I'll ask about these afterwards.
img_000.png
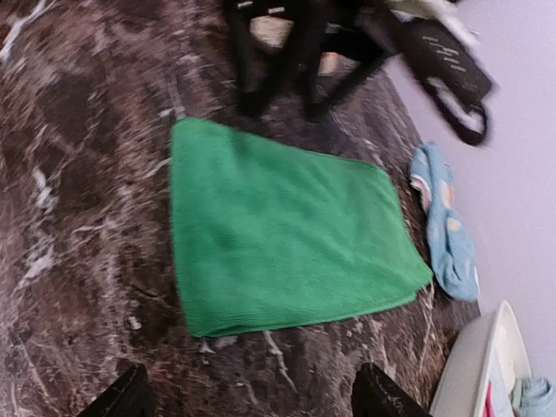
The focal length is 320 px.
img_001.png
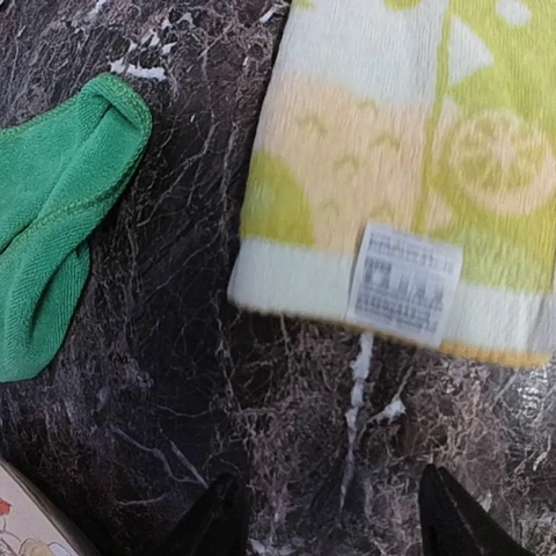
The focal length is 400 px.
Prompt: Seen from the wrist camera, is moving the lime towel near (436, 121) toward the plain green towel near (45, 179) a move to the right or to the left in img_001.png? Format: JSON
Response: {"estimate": "left"}

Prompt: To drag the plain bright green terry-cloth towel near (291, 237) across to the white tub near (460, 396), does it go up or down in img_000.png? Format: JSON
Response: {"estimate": "down"}

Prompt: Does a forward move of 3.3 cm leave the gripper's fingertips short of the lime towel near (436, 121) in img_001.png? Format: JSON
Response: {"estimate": true}

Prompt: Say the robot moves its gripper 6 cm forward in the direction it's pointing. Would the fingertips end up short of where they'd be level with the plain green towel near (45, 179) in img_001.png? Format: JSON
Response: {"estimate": true}

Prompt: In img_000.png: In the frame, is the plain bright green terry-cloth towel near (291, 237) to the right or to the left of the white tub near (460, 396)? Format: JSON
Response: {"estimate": "left"}

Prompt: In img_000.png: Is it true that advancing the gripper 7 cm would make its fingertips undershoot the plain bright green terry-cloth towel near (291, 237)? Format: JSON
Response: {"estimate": true}

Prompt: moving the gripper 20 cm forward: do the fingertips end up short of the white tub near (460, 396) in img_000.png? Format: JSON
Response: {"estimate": false}

